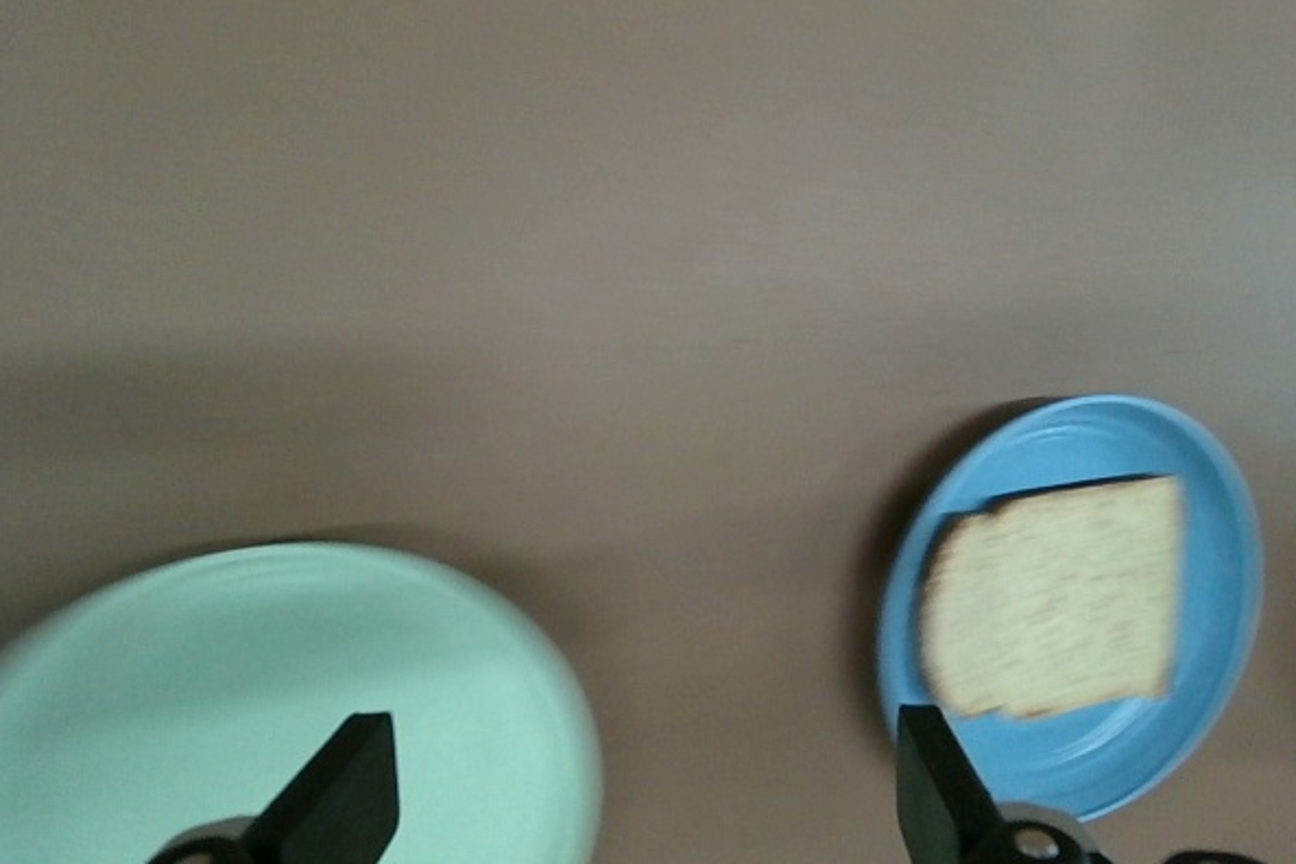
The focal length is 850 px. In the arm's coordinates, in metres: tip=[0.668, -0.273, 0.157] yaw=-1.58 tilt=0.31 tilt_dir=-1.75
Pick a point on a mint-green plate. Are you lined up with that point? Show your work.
Mint-green plate: pixel (286, 703)
Where the gripper would land: (547, 516)
Offset right in the image ≈ -0.094 m
Offset up in the image ≈ -0.056 m
Image right, in the arm's axes = (cos(yaw), sin(yaw)) = (cos(-1.58), sin(-1.58)) = (-0.009, -1.000)
Image up, in the arm's axes = (-sin(yaw), cos(yaw)) = (1.000, -0.009)
Move = offset right × image right + offset up × image up = -0.094 × (-0.009, -1.000) + (-0.056) × (1.000, -0.009) = (-0.055, 0.095) m
New position = tip + move = (0.668, -0.273) + (-0.055, 0.095) = (0.613, -0.178) m
Distance to move = √((-0.055)² + 0.095²) = 0.110 m
Lined up (within 0.02 m)? 0.110 ≥ 0.02, so no
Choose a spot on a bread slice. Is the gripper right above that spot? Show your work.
Bread slice: pixel (1057, 596)
Where the gripper would land: (547, 516)
Offset right in the image ≈ 0.226 m
Offset up in the image ≈ -0.057 m
Image right, in the arm's axes = (cos(yaw), sin(yaw)) = (cos(-1.58), sin(-1.58)) = (-0.009, -1.000)
Image up, in the arm's axes = (-sin(yaw), cos(yaw)) = (1.000, -0.009)
Move = offset right × image right + offset up × image up = 0.226 × (-0.009, -1.000) + (-0.057) × (1.000, -0.009) = (-0.059, -0.225) m
New position = tip + move = (0.668, -0.273) + (-0.059, -0.225) = (0.609, -0.498) m
Distance to move = √((-0.059)² + (-0.225)²) = 0.233 m
Lined up (within 0.02 m)? 0.233 ≥ 0.02, so no
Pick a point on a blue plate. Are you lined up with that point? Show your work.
Blue plate: pixel (1220, 531)
Where the gripper would land: (547, 516)
Offset right in the image ≈ 0.315 m
Offset up in the image ≈ -0.034 m
Image right, in the arm's axes = (cos(yaw), sin(yaw)) = (cos(-1.58), sin(-1.58)) = (-0.009, -1.000)
Image up, in the arm's axes = (-sin(yaw), cos(yaw)) = (1.000, -0.009)
Move = offset right × image right + offset up × image up = 0.315 × (-0.009, -1.000) + (-0.034) × (1.000, -0.009) = (-0.037, -0.315) m
New position = tip + move = (0.668, -0.273) + (-0.037, -0.315) = (0.631, -0.588) m
Distance to move = √((-0.037)² + (-0.315)²) = 0.317 m
Lined up (within 0.02 m)? 0.317 ≥ 0.02, so no
